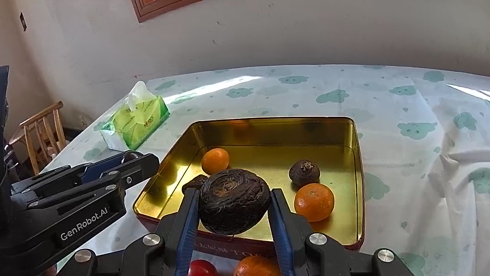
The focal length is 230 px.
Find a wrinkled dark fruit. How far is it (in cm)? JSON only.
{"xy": [233, 201], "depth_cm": 10.5}
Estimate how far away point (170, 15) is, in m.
0.768
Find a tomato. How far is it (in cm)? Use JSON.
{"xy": [201, 274], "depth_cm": 18.3}
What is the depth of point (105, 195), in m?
0.113
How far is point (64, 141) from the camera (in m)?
1.012
